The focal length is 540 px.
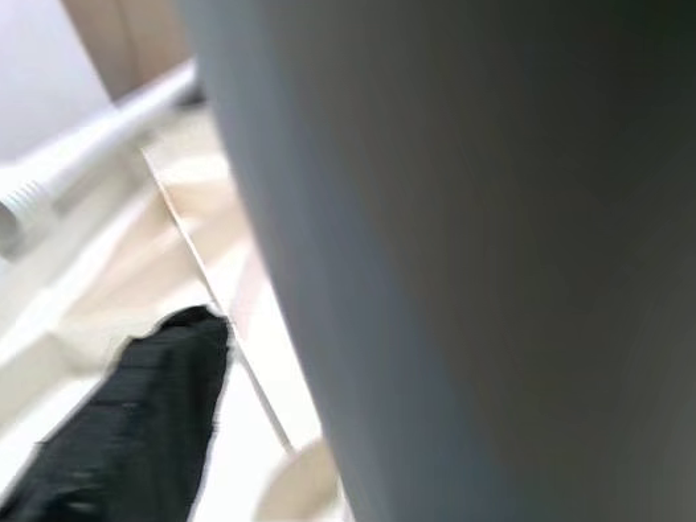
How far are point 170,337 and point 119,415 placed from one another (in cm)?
2.1

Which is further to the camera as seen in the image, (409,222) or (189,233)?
(189,233)

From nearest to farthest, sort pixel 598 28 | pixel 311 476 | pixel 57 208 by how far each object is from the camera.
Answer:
pixel 598 28
pixel 311 476
pixel 57 208

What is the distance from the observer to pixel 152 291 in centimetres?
35.1

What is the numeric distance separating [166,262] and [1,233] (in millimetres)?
110

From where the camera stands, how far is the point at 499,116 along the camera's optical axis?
37 mm

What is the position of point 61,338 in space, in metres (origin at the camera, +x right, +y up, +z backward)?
(-0.171, -0.047, -0.324)

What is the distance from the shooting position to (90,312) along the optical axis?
348 millimetres

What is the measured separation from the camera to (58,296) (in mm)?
365

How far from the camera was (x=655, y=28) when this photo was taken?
0.113 feet

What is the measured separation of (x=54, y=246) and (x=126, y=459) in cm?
37.6

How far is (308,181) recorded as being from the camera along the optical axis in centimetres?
4.4

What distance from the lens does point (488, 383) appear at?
4.5 cm

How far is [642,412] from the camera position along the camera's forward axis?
46mm

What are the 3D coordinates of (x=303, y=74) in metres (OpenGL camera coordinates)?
(-0.003, 0.014, -0.040)

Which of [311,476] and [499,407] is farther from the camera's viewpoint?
[311,476]

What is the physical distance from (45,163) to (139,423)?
38.9 centimetres

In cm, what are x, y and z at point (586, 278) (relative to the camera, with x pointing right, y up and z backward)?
(1.7, -0.1, -3.9)

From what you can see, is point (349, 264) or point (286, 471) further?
point (286, 471)

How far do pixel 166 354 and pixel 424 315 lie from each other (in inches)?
1.93

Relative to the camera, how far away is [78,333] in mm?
320

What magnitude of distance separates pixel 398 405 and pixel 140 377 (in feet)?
0.13

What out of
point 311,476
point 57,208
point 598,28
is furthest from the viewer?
point 57,208
